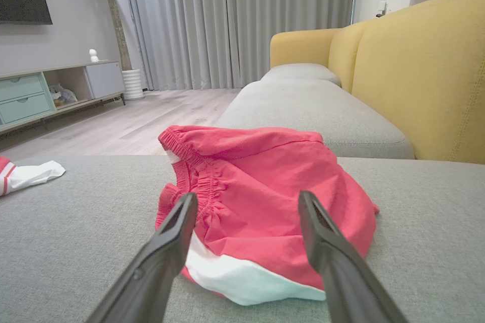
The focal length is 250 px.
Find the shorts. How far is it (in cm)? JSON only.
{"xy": [264, 200], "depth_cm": 23.4}
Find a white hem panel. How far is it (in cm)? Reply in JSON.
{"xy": [244, 280], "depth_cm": 18.2}
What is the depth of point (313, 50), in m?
2.505
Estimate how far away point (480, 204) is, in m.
0.287
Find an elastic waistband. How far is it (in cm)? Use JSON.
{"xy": [186, 168], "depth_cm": 29.3}
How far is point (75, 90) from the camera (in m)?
2.458
